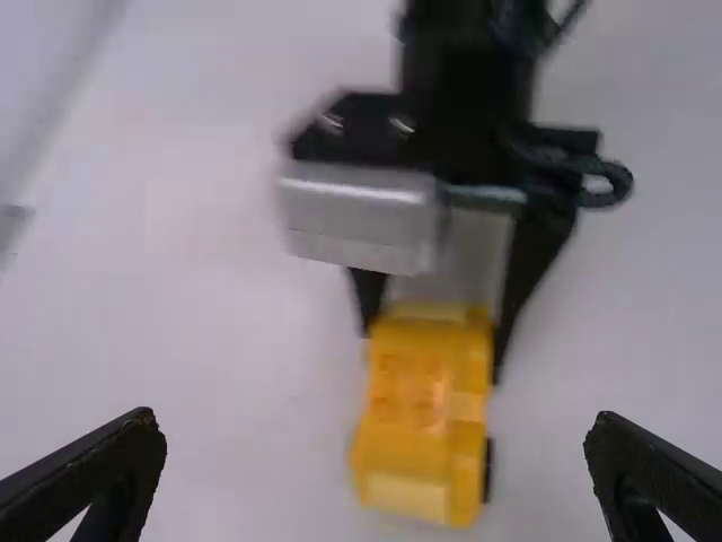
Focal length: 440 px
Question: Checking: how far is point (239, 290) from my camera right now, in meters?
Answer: Somewhere near 0.251 m.

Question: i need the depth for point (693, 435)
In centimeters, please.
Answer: 17.4 cm or so.

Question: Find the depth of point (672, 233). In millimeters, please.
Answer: 202 mm, roughly.

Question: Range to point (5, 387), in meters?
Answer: Point (5, 387) sits about 0.270 m away.

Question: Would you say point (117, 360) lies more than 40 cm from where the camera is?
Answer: No.

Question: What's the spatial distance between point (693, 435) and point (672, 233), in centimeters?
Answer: Looks like 8.9 cm.

